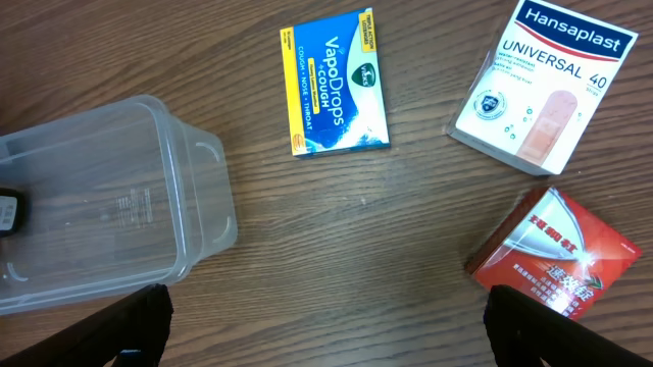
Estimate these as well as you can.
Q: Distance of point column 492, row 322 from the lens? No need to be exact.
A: Around 4 in.
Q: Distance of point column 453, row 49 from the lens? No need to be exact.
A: Around 11 in.
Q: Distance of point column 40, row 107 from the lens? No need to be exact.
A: Around 15 in.
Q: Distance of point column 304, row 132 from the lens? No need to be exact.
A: Around 11 in.
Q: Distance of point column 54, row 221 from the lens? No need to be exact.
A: Around 14 in.
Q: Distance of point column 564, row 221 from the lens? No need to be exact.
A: Around 9 in.
